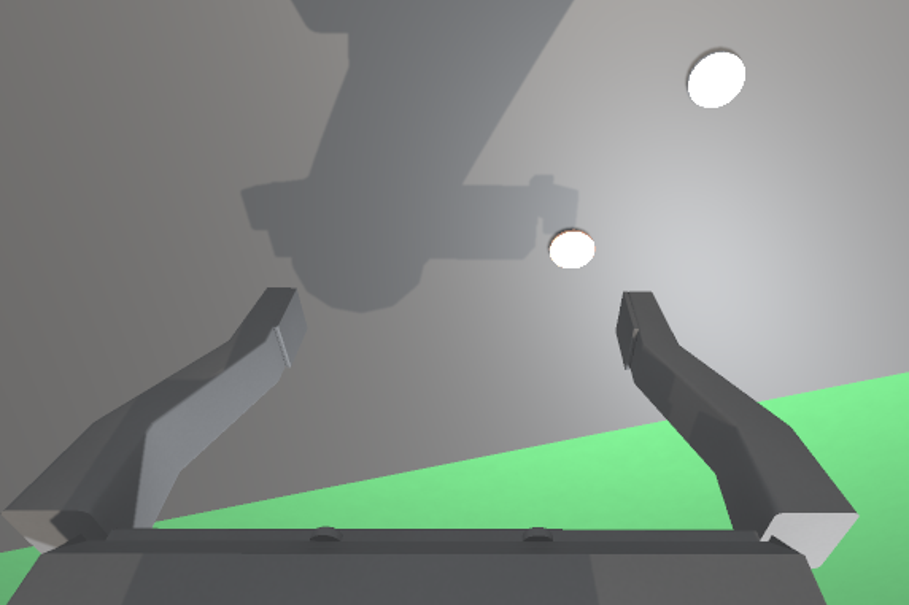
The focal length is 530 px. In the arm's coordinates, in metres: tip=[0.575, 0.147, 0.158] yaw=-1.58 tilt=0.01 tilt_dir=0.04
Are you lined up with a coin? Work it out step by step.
Coin: at (571, 248)
Spot straight below the gripper: (477, 147)
Gap right in the picture ≈ 0.047 m
Gap up in the picture ≈ -0.054 m
Picture right, in the arm's axes = (cos(yaw), sin(yaw)) = (cos(-1.58), sin(-1.58)) = (-0.009, -1.000)
Picture up, in the arm's axes = (-sin(yaw), cos(yaw)) = (1.000, -0.009)
Move = gap right × picture right + gap up × picture up = 0.047 × (-0.009, -1.000) + (-0.054) × (1.000, -0.009) = (-0.054, -0.047) m
New position = tip + move = (0.575, 0.147) + (-0.054, -0.047) = (0.521, 0.100) m
Distance to move = √((-0.054)² + (-0.047)²) = 0.072 m
Lined up (within 0.02 m)? 0.072 ≥ 0.02, so no
